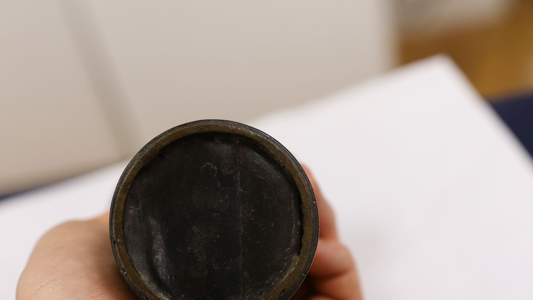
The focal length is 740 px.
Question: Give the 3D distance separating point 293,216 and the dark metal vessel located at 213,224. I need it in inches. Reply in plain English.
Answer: roughly 1 inch

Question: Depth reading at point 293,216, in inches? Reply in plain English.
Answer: Depth: 8 inches.

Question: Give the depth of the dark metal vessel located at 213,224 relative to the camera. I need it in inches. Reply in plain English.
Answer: The camera is 8 inches from the dark metal vessel located at 213,224.

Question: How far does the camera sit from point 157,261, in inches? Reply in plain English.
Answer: About 8 inches.

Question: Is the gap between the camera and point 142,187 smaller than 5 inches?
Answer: no

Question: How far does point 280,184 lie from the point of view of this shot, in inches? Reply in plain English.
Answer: It's roughly 8 inches from the lens.

